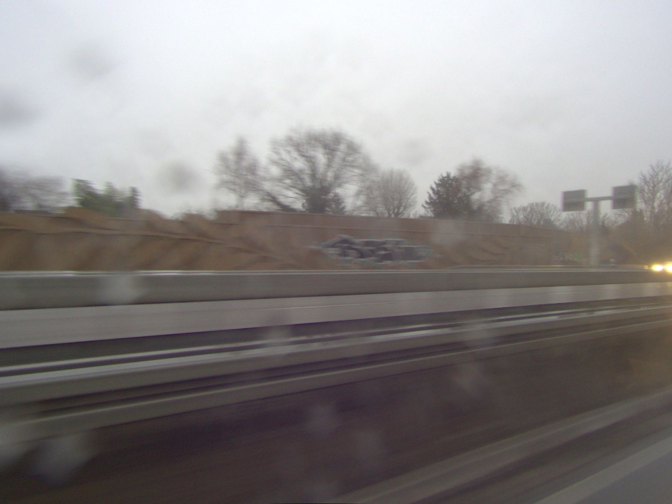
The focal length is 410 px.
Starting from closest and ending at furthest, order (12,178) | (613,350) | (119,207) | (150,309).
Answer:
1. (150,309)
2. (613,350)
3. (12,178)
4. (119,207)

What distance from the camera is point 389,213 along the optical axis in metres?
43.0

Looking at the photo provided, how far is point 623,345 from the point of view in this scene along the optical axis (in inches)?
262

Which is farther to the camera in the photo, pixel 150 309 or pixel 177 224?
pixel 177 224

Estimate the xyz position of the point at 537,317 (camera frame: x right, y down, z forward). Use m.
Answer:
(2.41, 0.75, 5.05)

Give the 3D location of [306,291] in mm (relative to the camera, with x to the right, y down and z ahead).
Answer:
(-228, 295, 3191)

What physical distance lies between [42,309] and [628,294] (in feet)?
25.3

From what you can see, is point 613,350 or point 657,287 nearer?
point 613,350

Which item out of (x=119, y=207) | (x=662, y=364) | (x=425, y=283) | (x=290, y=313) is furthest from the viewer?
(x=119, y=207)

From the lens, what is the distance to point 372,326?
3.90 m

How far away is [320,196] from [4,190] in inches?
1239

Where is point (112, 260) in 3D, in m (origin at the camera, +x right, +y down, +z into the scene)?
(-11.93, 0.43, 21.56)

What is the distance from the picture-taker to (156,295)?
8.56 feet

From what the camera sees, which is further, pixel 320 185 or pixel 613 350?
pixel 320 185

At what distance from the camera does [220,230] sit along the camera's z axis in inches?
942

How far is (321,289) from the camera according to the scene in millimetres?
3267

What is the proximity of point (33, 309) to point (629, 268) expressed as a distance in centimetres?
725

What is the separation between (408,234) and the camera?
96.3 feet

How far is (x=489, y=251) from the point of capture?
107 ft

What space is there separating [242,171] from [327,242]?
61.2 ft

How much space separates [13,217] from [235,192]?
908 inches

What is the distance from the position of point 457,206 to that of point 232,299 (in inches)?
1993

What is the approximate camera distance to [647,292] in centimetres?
807
